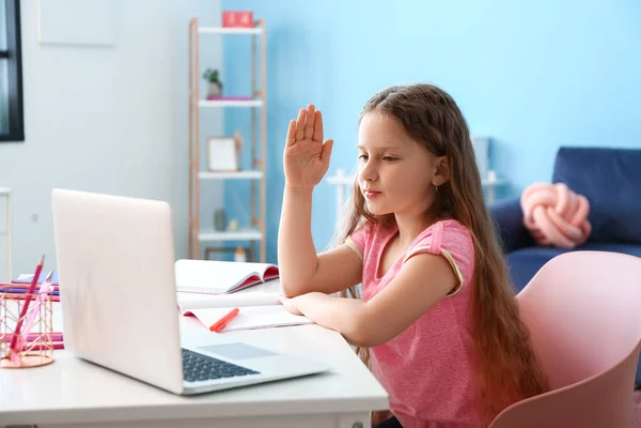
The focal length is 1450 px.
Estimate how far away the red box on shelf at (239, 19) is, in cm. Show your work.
Endpoints: (221, 19), (253, 19)
Real size ~ 13.5 cm
Size in pixels = 253 - 221 = 32 px
Depth = focal length * real size / size in pixels = 1450 * 13.5 / 32 = 611.7 cm
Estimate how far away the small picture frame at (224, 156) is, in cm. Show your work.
Endpoints: (222, 136), (222, 171)
Real size ~ 15.3 cm
Size in pixels = 171 - 136 = 35 px
Depth = focal length * real size / size in pixels = 1450 * 15.3 / 35 = 633.9 cm
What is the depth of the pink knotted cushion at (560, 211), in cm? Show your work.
Endpoints: (521, 208), (589, 208)
Real size ~ 24.4 cm
Size in pixels = 589 - 521 = 68 px
Depth = focal length * real size / size in pixels = 1450 * 24.4 / 68 = 520.3 cm
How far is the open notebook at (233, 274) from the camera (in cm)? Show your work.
Endpoints: (174, 273), (278, 276)
Real size ~ 24.1 cm
Size in pixels = sqrt((278 - 174)**2 + (276 - 273)**2) = 104 px
Depth = focal length * real size / size in pixels = 1450 * 24.1 / 104 = 336.0 cm
